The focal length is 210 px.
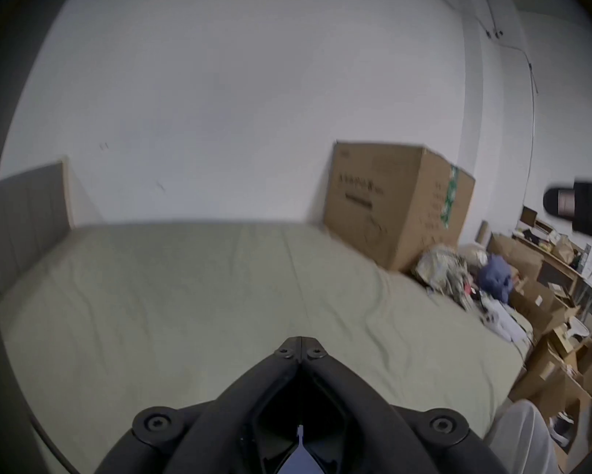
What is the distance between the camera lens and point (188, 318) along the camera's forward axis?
39.4cm

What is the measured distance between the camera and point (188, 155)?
0.879 meters

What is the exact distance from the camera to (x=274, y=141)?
1.010 m

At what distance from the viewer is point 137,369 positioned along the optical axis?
24.2 cm

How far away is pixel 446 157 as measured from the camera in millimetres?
1483

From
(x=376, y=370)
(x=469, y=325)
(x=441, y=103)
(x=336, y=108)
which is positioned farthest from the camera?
(x=441, y=103)

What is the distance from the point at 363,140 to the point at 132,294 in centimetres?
135.6

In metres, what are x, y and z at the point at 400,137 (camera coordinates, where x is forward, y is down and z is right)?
(1.245, -0.717, 0.733)

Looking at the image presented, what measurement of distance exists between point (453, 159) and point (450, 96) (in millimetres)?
612

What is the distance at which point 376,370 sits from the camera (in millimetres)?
333

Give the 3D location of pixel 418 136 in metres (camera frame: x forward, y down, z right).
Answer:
(1.293, -0.782, 0.931)

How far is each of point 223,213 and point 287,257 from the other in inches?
20.12

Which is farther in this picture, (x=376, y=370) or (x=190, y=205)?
(x=190, y=205)

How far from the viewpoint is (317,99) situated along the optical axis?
987mm

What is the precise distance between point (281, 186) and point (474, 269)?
1155mm

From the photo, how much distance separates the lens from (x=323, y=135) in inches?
42.73

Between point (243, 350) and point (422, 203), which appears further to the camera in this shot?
point (422, 203)

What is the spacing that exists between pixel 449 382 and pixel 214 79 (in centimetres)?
138.6

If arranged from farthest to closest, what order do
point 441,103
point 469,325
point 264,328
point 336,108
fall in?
point 441,103, point 336,108, point 469,325, point 264,328

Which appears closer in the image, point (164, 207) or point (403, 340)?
point (403, 340)

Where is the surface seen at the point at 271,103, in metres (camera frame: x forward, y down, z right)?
(0.922, -0.687, -0.129)

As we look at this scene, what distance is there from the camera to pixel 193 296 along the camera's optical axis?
0.464 metres

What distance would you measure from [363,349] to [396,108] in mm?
1477
